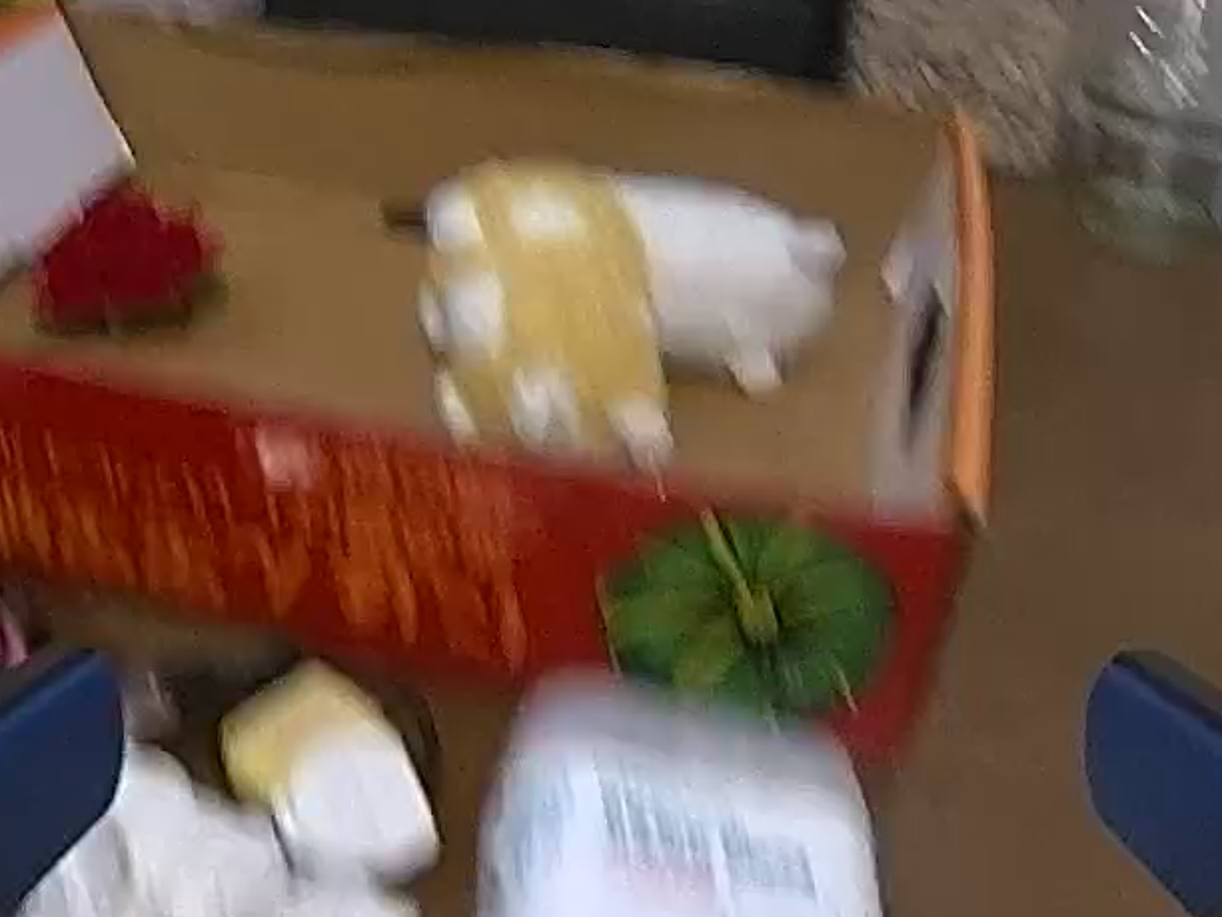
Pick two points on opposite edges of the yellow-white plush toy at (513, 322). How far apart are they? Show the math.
True size ~ 6.0 cm
Endpoints: (427, 334), (652, 304)
Apparent size = sqrt((652 - 427)**2 + (334 - 304)**2) = 227 px
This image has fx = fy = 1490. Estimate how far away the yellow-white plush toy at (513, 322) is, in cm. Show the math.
Depth = focal length * true size / apparent size = 1490 * 6.0 / 227 = 39.4 cm
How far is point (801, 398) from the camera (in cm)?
44.7
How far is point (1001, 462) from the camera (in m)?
0.428
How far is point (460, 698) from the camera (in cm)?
32.2
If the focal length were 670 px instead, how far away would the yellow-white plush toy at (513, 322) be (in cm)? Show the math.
Depth = focal length * true size / apparent size = 670 * 6.0 / 227 = 17.7 cm
